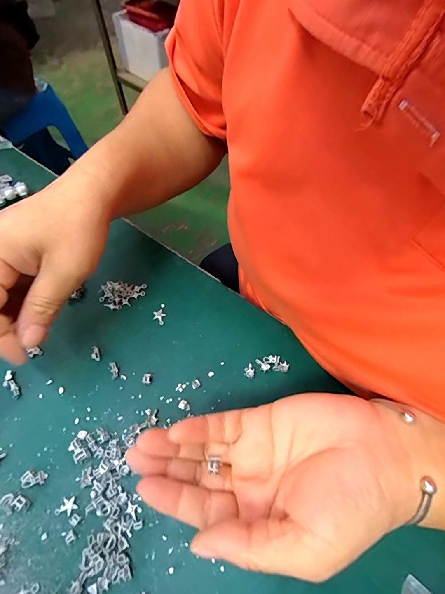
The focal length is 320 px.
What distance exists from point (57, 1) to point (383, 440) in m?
2.755

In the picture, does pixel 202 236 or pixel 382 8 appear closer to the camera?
pixel 382 8

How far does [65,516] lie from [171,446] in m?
0.090

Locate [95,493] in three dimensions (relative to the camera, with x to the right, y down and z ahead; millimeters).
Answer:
(-82, 127, 208)

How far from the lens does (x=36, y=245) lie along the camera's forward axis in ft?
0.605

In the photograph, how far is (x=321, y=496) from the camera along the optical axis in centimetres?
14.5

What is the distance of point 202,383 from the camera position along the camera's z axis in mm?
246

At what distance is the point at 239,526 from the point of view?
0.152m

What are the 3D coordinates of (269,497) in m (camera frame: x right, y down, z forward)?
(0.025, 0.106, 0.170)

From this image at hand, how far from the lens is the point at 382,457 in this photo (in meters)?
0.151

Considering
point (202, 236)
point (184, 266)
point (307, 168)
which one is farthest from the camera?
point (202, 236)

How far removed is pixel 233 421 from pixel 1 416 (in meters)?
0.175

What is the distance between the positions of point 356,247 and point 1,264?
0.196 metres

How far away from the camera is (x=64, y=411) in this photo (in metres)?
0.237

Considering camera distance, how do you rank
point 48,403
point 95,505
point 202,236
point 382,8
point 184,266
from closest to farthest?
point 382,8 < point 95,505 < point 48,403 < point 184,266 < point 202,236

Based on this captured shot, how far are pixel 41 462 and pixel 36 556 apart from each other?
0.052m

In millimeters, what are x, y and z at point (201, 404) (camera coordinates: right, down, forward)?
(-16, 79, 239)

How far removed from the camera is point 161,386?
0.246m

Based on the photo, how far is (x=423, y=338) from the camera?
159 millimetres

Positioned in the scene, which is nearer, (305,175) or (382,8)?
(382,8)

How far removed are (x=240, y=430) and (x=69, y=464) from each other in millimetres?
124

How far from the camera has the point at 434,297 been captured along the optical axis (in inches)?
6.08

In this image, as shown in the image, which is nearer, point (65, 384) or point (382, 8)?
point (382, 8)
